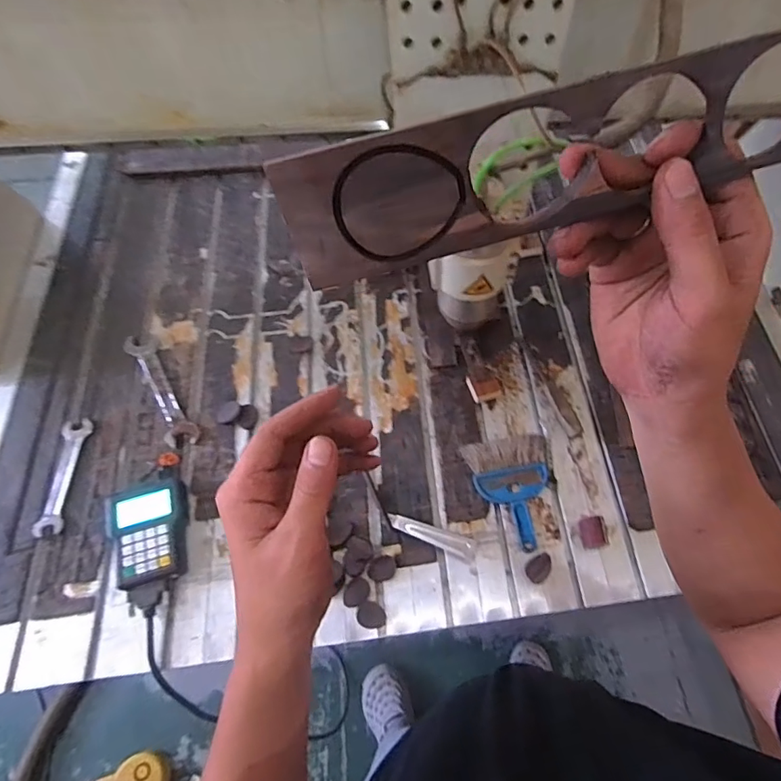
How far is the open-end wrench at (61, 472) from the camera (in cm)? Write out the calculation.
Opposite edges: (81, 420), (43, 537)
Real size across the view ~ 19.7 cm
Apparent size = sqrt((81 - 43)**2 + (537 - 420)**2) = 123 px
Focal length ~ 500 px
Depth = focal length * real size / apparent size = 500 * 19.7 / 123 = 80.1 cm
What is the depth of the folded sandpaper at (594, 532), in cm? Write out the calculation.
Opposite edges: (593, 515), (593, 549)
Real size across the view ~ 5.5 cm
Apparent size = 549 - 515 = 34 px
Depth = focal length * real size / apparent size = 500 * 5.5 / 34 = 80.9 cm
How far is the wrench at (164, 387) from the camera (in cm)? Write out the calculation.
Opposite edges: (127, 337), (183, 447)
Real size across the view ~ 21.7 cm
Apparent size = sqrt((183 - 127)**2 + (447 - 337)**2) = 123 px
Depth = focal length * real size / apparent size = 500 * 21.7 / 123 = 88.2 cm
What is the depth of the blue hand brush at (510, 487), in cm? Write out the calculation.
Opposite edges: (527, 434), (527, 553)
Real size across the view ~ 19.5 cm
Apparent size = 553 - 434 = 119 px
Depth = focal length * real size / apparent size = 500 * 19.5 / 119 = 81.9 cm
